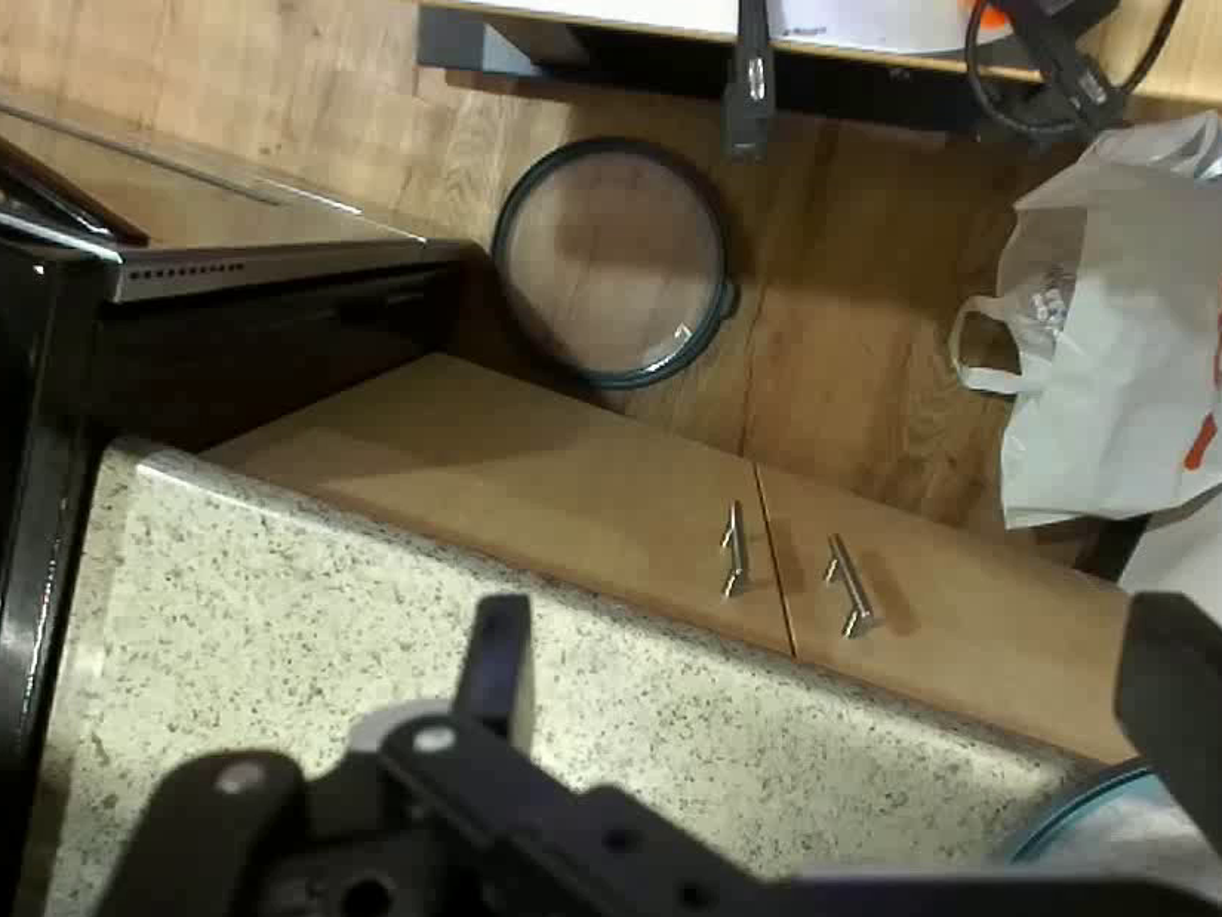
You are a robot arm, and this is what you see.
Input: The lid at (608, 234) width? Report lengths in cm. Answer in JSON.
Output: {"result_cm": 28.3}
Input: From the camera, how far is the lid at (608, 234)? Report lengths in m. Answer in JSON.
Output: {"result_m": 1.353}
